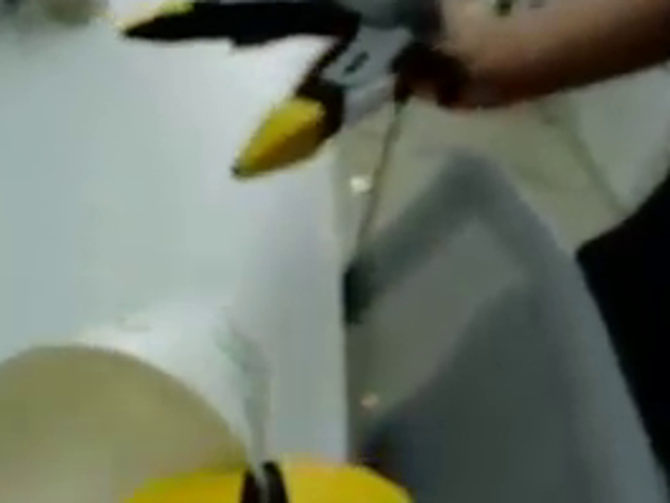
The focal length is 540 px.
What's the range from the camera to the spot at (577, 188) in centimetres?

239.1

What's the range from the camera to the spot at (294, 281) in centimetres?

46.1

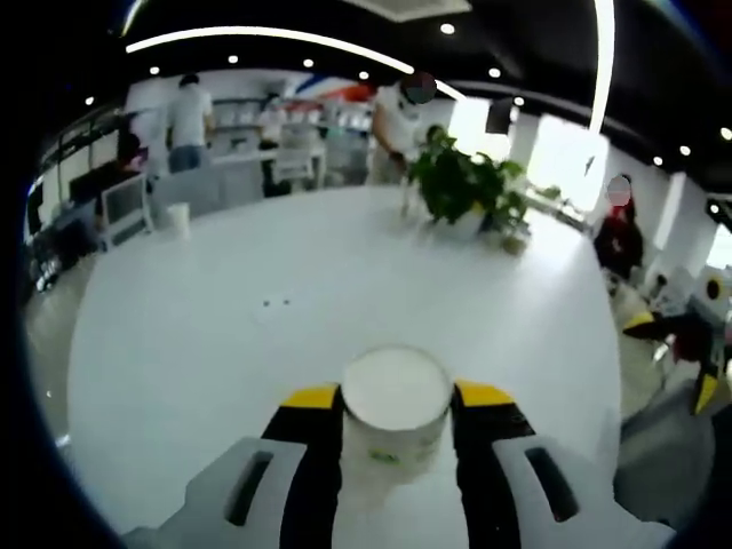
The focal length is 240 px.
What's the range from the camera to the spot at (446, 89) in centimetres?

394.2

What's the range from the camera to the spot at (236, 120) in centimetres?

298.4

